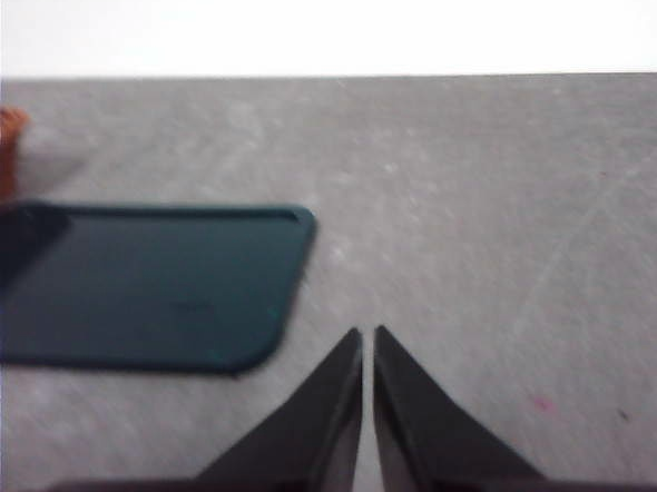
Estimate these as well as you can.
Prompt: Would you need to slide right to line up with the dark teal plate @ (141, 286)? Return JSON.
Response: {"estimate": false}

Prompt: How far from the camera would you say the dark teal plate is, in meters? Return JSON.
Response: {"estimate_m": 0.333}

